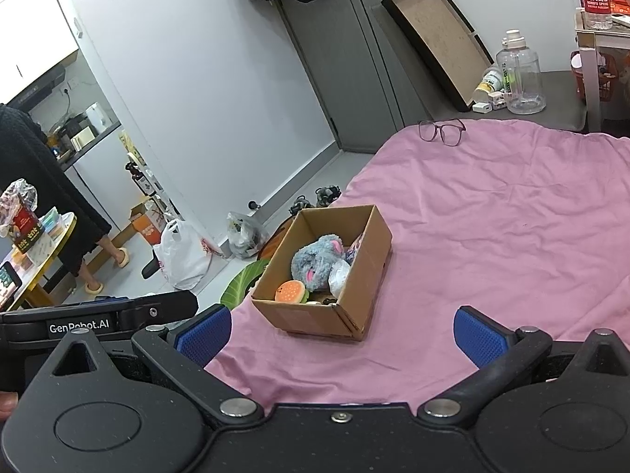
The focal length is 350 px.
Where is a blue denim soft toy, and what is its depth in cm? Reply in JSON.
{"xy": [311, 264], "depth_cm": 57.5}
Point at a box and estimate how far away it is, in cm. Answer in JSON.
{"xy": [345, 318], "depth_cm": 45.9}
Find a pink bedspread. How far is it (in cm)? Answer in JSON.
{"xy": [570, 234], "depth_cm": 45.9}
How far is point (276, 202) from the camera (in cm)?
178.9
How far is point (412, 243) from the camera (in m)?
0.598
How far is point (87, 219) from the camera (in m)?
1.935
